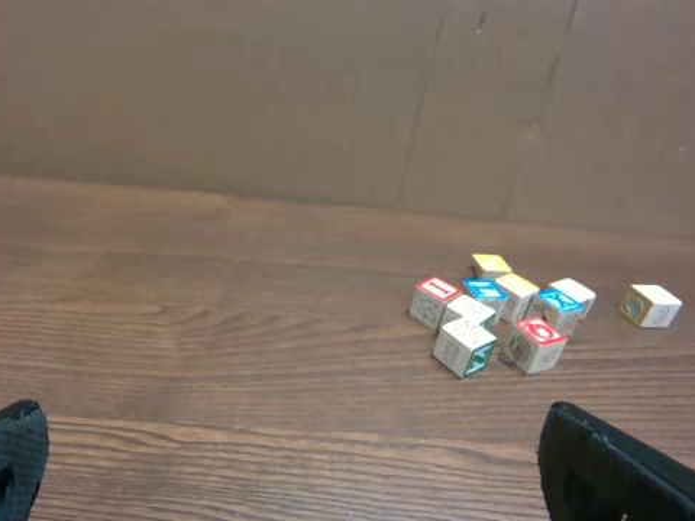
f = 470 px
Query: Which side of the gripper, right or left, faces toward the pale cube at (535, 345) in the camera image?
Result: Right.
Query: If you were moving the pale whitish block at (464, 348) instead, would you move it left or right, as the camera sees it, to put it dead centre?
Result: Left.
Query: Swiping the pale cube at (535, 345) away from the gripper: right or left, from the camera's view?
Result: Right.
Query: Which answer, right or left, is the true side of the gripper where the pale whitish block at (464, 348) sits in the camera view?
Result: Right.
